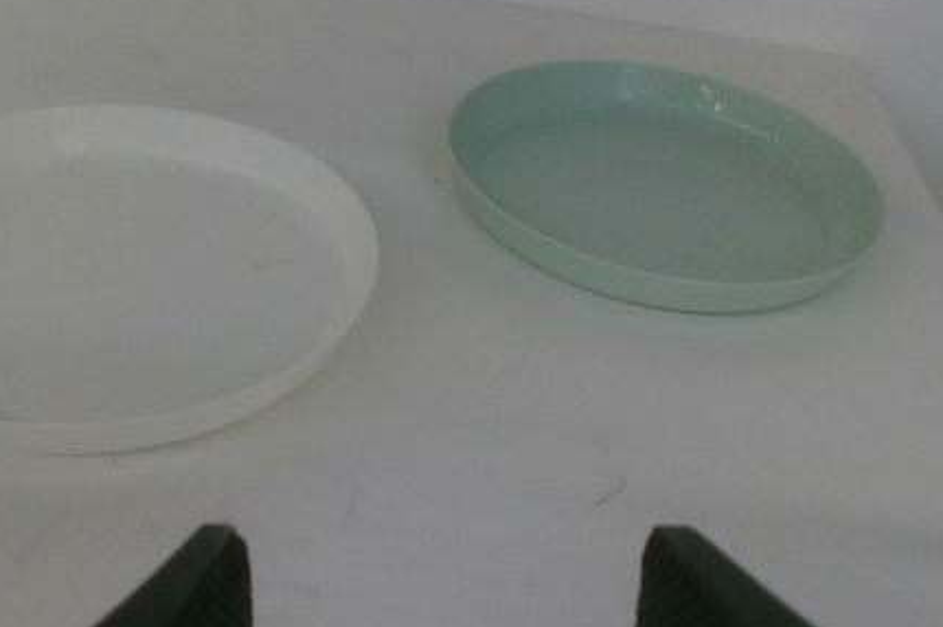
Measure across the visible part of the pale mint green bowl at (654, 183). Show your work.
Real size ~ 18.0 cm
Edge pixels: (451, 135), (874, 241)
Size in pixels = sqrt((874 - 451)**2 + (241 - 135)**2) = 436 px
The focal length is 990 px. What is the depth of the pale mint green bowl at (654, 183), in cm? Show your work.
Depth = focal length * real size / size in pixels = 990 * 18.0 / 436 = 40.9 cm
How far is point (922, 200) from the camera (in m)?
0.463
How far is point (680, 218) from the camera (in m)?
0.426
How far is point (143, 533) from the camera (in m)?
0.269
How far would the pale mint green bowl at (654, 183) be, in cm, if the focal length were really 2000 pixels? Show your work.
Depth = focal length * real size / size in pixels = 2000 * 18.0 / 436 = 82.6 cm
